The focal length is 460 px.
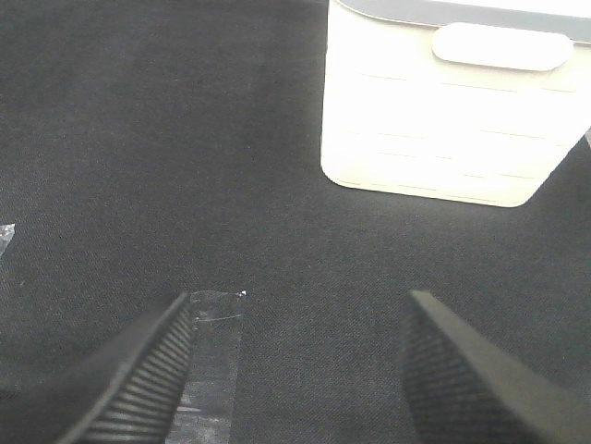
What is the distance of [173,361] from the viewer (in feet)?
0.336

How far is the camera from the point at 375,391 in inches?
13.78

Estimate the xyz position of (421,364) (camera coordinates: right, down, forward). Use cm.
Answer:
(2.8, 3.6, 10.5)

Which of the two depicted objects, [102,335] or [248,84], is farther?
[248,84]

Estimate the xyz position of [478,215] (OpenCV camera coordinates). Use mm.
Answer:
(183, 9, 464)

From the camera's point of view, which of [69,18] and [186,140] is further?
[69,18]

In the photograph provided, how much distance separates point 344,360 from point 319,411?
0.043 m

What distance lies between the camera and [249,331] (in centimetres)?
37.4

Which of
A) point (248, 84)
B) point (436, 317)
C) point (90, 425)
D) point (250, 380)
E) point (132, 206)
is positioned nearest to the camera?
point (90, 425)

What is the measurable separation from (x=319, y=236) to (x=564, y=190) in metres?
0.270

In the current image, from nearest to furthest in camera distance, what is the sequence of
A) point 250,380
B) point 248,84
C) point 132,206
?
point 250,380
point 132,206
point 248,84

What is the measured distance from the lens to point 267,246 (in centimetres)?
42.7

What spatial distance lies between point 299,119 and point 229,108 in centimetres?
8.4

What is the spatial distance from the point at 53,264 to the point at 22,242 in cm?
4.0

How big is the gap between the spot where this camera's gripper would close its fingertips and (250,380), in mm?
253

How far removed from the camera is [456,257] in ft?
1.410

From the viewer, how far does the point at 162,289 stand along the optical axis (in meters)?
0.394

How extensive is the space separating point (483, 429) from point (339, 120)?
0.344 metres

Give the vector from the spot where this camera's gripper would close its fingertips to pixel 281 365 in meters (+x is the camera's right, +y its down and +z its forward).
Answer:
(-0.012, 0.092, 0.238)

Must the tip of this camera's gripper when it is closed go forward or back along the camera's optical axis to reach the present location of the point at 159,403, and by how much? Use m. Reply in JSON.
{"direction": "back", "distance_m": 0.026}

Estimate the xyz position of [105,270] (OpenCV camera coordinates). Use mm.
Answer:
(-164, 56, 402)

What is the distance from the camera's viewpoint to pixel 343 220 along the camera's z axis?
45.0 cm

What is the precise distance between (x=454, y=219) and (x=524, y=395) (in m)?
0.404

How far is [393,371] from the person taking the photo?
36.0 cm

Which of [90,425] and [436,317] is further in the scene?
[436,317]

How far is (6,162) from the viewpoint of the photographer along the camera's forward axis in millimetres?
474

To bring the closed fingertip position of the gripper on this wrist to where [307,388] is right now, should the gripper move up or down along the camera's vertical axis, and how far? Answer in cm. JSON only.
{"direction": "down", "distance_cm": 10.6}
